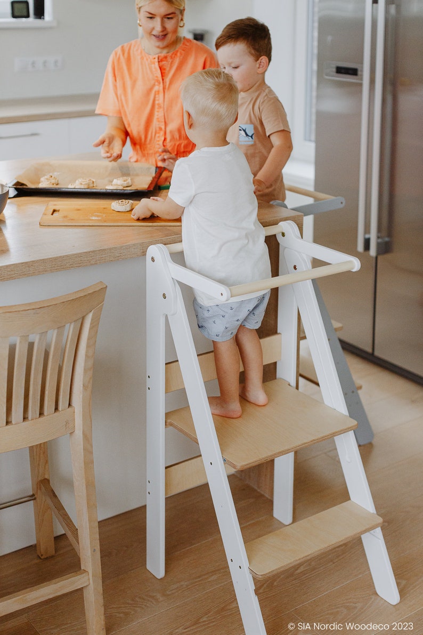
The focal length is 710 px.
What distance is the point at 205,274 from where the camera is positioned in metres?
1.69

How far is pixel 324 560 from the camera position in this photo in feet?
6.53

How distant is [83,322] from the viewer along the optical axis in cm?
150

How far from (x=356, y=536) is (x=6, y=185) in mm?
1361

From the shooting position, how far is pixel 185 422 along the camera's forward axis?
1.81 meters

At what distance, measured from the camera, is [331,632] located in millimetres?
1743

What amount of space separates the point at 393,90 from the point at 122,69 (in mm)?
1045

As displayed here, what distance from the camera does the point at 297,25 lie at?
382 cm

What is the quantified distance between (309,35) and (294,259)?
238 centimetres

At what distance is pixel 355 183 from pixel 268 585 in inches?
67.7

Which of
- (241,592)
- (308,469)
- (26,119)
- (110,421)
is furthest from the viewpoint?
(26,119)

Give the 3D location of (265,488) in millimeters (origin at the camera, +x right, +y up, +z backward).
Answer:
(171, -543, -2264)

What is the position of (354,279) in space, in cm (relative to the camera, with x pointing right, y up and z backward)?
(62, 16, -308)

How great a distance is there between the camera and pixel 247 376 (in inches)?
73.8

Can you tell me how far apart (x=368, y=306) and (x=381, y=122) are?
0.77m

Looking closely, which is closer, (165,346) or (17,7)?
(165,346)

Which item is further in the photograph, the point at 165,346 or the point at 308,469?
the point at 308,469

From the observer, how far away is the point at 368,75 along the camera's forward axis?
8.89 ft

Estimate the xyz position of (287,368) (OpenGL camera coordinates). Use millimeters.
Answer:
(217, -146, -2027)

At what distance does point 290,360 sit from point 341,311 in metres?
1.24

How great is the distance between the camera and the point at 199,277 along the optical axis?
1538 mm

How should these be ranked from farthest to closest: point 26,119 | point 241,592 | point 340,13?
point 26,119 → point 340,13 → point 241,592

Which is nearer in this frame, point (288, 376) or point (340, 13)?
point (288, 376)
